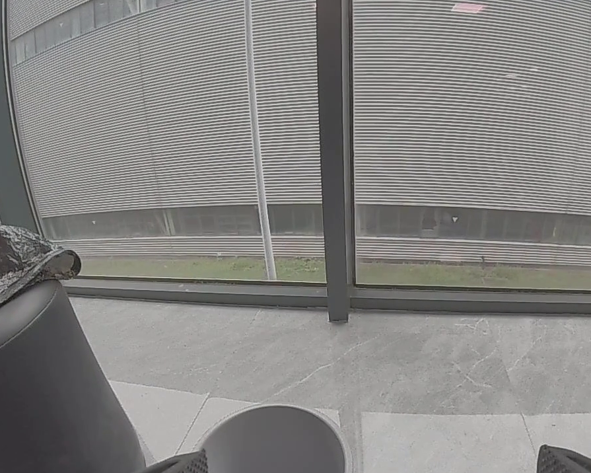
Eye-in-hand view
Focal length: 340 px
Operator: Going by depth from the camera, is the spot at pixel 201,324 the nearer one relative to the spot at pixel 549,201? Answer yes or no.
Robot: No
Operator: At what distance from the camera does the spot at pixel 113,363 appear?
Robot: About 98.7 centimetres
Operator: Check whether the spot at pixel 247,265 lies at a greater depth than the spot at pixel 444,267. Answer yes or no.
Robot: Yes
